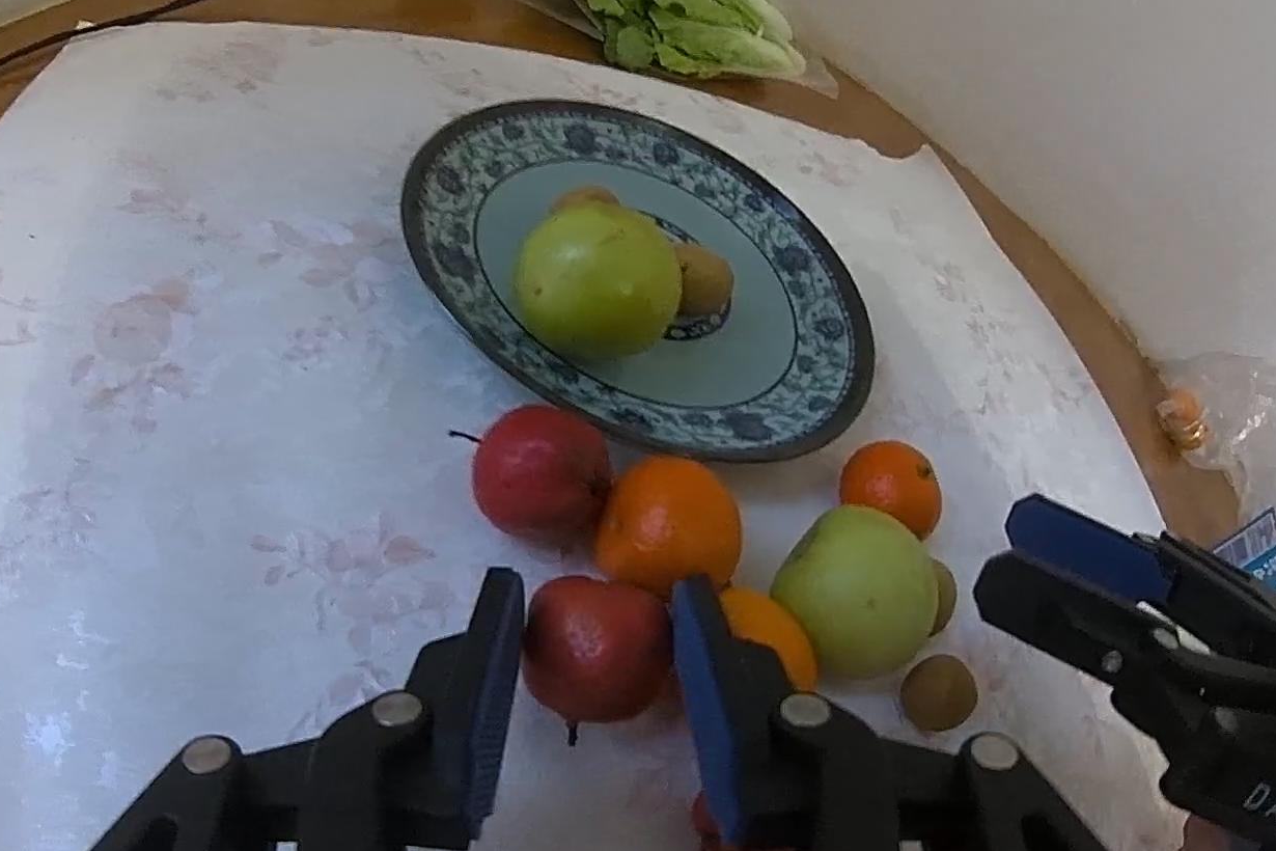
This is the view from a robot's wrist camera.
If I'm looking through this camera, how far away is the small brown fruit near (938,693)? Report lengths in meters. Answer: I'd estimate 0.148 meters.
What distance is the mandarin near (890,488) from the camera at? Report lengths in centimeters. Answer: 17.5 centimeters or so.
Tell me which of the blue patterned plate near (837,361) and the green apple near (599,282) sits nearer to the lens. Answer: The green apple, I think.
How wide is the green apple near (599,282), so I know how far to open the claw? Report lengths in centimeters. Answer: I'd say 4.5 centimeters.
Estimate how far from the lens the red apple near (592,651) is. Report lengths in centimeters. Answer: The camera is 11.6 centimeters from the red apple near (592,651).
